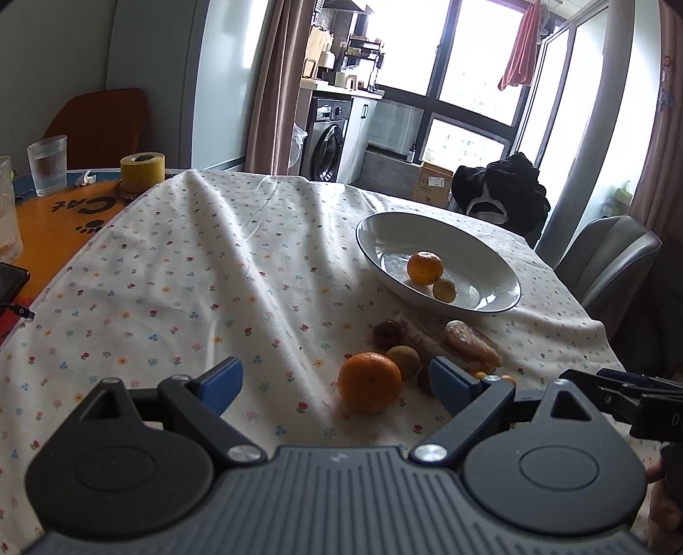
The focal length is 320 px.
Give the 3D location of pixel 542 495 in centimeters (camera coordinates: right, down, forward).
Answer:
(3.8, 3.9, 4.0)

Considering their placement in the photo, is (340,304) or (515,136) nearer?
(340,304)

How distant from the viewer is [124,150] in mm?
776

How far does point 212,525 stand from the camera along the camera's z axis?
38 mm

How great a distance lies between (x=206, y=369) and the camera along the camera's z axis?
0.21 meters

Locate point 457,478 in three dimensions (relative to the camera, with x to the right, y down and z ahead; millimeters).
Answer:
(24, 38, 51)

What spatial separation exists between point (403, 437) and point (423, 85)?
298.7cm

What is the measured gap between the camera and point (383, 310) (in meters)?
0.31

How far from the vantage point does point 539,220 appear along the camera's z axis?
1110 millimetres

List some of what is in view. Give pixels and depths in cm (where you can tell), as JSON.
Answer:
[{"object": "small yellow fruit", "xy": [444, 290], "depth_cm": 31.8}, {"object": "yellow tape roll", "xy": [142, 172], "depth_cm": 41.4}, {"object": "phone", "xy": [11, 284]}, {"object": "grey chair", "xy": [611, 256]}, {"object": "white bowl", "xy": [504, 273], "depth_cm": 36.3}]

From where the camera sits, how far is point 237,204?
1.442 feet

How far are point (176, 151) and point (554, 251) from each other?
5.135 ft

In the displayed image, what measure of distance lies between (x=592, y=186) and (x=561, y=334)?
1122 millimetres

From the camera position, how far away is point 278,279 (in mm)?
316

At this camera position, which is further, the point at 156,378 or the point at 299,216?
the point at 299,216

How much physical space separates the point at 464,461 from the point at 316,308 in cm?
24.1

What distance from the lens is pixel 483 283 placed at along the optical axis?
0.37m

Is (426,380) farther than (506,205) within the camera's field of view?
No
